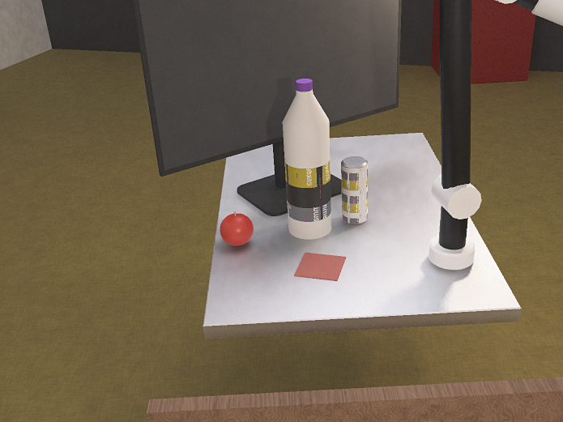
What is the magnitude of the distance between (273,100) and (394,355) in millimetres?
889

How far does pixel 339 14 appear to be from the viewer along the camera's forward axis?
1397mm

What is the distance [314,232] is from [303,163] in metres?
0.151

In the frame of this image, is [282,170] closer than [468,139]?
No

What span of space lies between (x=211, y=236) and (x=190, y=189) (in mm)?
437

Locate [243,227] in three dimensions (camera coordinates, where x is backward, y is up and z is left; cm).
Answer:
(-127.9, -3.1, 7.4)

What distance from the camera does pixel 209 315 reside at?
1.116 metres

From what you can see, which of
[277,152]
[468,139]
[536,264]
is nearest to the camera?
[468,139]

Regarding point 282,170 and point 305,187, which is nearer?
point 305,187

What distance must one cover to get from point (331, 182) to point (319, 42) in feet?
1.039

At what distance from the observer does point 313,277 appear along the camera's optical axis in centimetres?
119.6

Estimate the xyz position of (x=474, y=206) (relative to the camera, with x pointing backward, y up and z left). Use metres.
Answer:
(-1.143, 0.007, -0.333)

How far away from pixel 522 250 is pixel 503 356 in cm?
59.4

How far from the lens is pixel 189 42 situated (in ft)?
4.063

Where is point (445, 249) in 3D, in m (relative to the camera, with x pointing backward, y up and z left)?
(-1.194, -0.069, -0.295)

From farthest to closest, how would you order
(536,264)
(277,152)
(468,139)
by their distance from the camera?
(536,264) > (277,152) > (468,139)

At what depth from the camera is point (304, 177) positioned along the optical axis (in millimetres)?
1255

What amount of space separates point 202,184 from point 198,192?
81mm

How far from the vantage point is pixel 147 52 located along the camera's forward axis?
1.201 m

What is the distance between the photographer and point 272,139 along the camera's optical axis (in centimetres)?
142.6

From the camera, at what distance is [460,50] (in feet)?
3.331

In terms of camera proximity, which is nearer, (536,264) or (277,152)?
(277,152)

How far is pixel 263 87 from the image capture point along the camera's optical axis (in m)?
1.364
